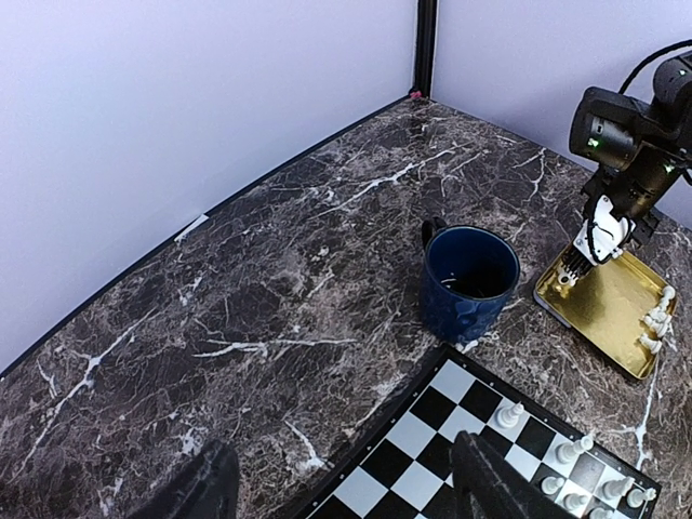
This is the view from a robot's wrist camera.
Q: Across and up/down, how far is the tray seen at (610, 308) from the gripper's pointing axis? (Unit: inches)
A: 12.8 in right, then 4.4 in down
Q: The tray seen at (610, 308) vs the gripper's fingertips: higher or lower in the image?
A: higher
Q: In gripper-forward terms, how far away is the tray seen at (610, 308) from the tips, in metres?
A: 0.246 m
